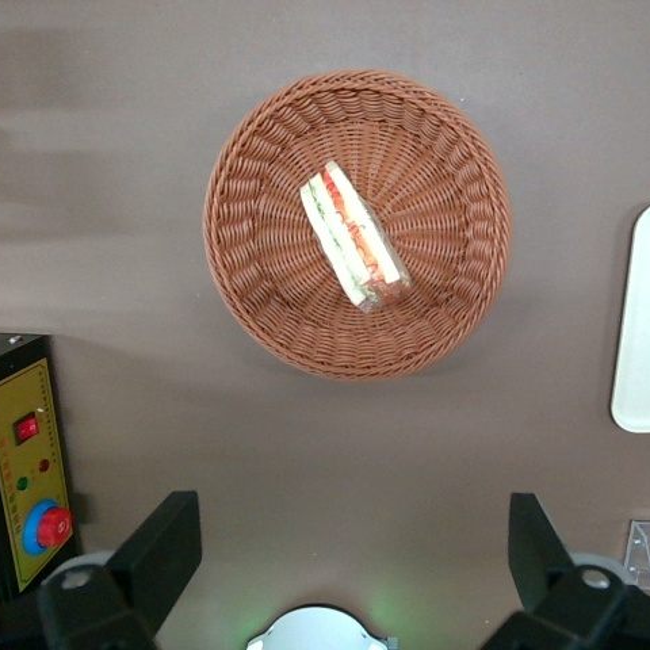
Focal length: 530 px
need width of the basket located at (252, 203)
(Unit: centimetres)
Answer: roughly 29.2 cm
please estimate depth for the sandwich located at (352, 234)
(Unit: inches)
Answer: 18.3 in.
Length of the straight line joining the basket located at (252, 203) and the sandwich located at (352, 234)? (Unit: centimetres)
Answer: 13.7 cm
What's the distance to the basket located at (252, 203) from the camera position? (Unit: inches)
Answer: The basket located at (252, 203) sits about 21.1 in away.
